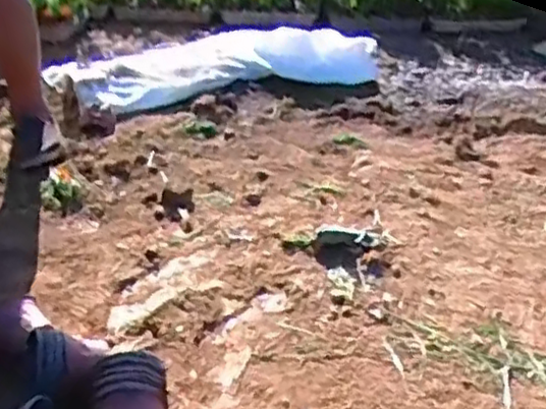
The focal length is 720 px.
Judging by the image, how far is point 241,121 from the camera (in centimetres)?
168.0

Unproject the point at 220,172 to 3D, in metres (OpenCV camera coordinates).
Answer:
(-0.105, -0.065, 1.464)

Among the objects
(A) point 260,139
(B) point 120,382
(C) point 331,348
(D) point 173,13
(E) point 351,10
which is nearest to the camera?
(B) point 120,382

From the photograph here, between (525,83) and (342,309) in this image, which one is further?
(525,83)

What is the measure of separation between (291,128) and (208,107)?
20.1 centimetres

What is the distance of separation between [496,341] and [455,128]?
0.796 meters

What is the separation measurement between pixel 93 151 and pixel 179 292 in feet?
1.423

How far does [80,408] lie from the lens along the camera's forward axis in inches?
34.09

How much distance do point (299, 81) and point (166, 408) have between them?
115.3 cm

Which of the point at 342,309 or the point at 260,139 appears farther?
the point at 260,139

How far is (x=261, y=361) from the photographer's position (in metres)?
1.041

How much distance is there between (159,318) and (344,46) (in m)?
1.111

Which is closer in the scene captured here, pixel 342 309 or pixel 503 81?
pixel 342 309

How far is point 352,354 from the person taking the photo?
1.052m

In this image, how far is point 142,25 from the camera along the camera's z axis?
2025 mm

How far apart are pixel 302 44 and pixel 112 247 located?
92.2cm

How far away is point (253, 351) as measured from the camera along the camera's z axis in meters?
1.058

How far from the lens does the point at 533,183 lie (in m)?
1.548

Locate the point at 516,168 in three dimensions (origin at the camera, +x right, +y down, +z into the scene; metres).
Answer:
(0.550, -0.082, 1.612)

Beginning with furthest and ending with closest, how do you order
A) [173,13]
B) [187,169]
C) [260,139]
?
[173,13]
[260,139]
[187,169]

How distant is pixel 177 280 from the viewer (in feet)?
3.841

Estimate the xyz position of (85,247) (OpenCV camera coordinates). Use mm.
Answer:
(-307, 71, 1199)

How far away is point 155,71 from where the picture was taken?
170.0 cm
